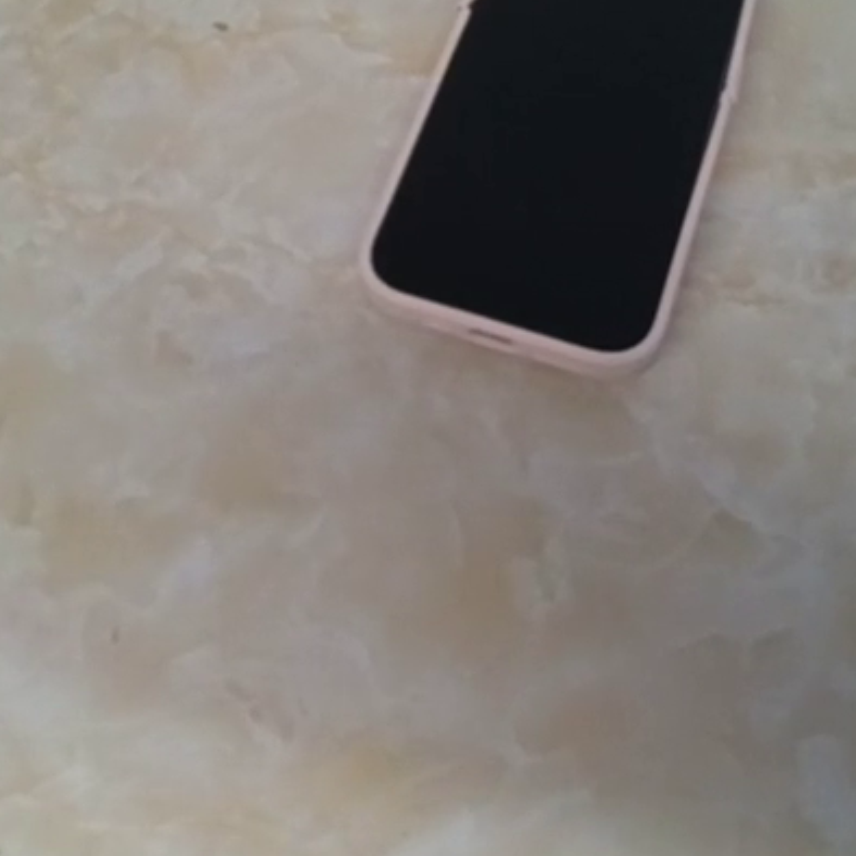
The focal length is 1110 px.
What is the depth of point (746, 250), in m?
0.274
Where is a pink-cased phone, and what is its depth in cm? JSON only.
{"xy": [485, 331], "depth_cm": 25.8}
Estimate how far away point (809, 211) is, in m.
0.278
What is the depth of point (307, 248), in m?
0.279
